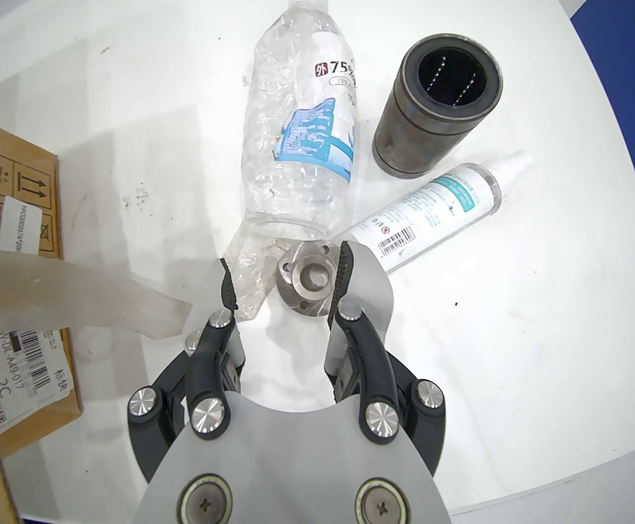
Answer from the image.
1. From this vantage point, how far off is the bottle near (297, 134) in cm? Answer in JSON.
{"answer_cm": 13.2}
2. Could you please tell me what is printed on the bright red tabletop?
The tabletop is white, not red.
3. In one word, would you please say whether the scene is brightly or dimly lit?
Brightly
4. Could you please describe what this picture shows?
A robotic gripper reaches over a white surface holding a clear plastic bottle, a hollow metal cylinder, a white tube-shaped container with a label, a small round metal part with holes and some clear plastic wrapping, with cardboard packaging at the left edge.
